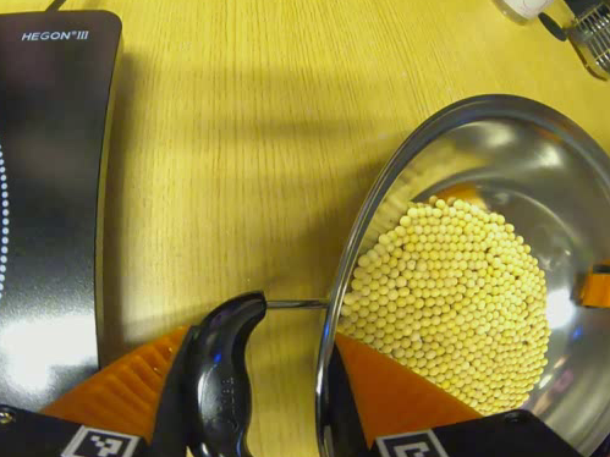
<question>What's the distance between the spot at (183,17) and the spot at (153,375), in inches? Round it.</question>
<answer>9 in</answer>
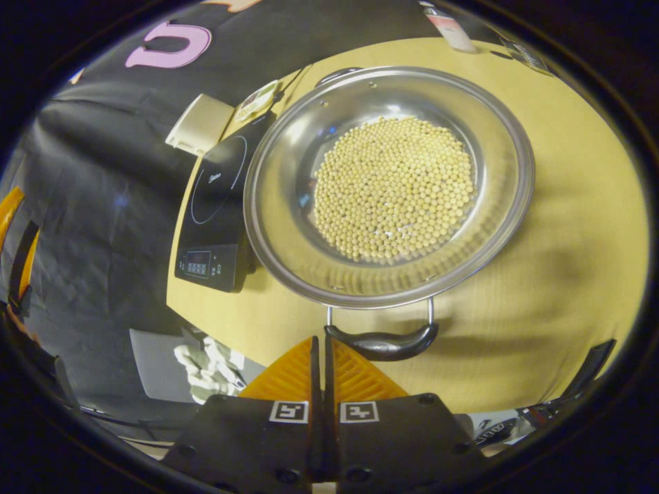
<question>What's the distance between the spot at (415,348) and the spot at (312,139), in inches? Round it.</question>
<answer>11 in</answer>
